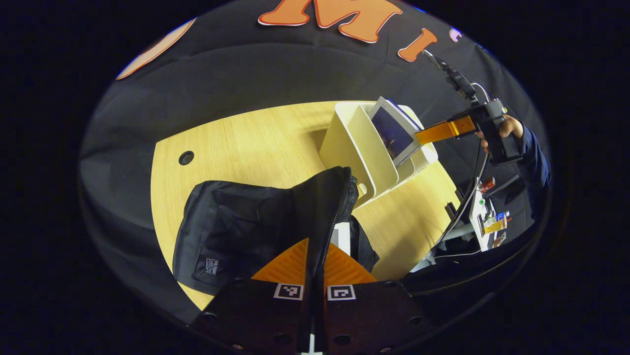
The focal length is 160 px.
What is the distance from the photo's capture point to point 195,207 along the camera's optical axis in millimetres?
266

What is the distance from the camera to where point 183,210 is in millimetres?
310

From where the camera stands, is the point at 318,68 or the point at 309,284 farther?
the point at 318,68

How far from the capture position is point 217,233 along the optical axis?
28.1cm

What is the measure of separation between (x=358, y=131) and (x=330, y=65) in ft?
1.051

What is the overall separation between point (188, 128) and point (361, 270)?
0.664 m

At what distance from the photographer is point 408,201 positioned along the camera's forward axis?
1.572ft

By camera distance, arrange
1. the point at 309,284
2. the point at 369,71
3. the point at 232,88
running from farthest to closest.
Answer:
1. the point at 369,71
2. the point at 232,88
3. the point at 309,284

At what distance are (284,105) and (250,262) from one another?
61.6 cm

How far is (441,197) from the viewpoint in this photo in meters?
0.531

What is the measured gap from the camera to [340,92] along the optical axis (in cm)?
59.1

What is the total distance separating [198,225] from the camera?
26.0cm

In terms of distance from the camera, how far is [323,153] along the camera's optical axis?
45.7cm

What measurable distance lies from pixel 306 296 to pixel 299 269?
0.030m

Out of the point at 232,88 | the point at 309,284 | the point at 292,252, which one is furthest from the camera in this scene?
the point at 232,88

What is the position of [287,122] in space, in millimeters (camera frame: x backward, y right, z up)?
(-530, -96, 240)

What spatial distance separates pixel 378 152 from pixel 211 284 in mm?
512

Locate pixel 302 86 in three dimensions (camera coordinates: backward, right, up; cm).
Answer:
(-48.8, -4.0, 40.1)

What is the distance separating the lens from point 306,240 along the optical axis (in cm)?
12.7

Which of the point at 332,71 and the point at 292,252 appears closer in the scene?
the point at 292,252

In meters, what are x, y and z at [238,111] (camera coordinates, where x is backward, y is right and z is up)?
(-0.489, -0.279, 0.294)

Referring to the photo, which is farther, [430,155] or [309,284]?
[430,155]

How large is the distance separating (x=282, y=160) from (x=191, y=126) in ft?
1.289
